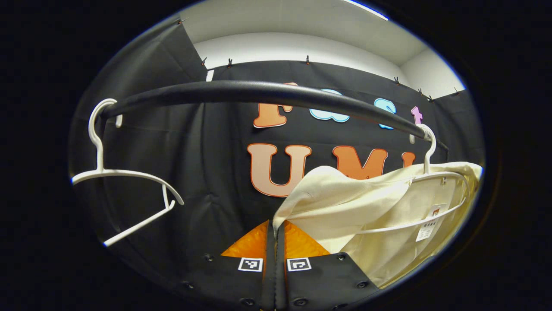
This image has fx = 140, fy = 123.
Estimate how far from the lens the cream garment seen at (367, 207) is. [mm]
136
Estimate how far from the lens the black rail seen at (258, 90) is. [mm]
82
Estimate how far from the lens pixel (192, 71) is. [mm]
622
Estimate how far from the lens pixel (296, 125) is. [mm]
662
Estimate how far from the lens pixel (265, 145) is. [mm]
670
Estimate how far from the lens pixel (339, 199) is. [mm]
148
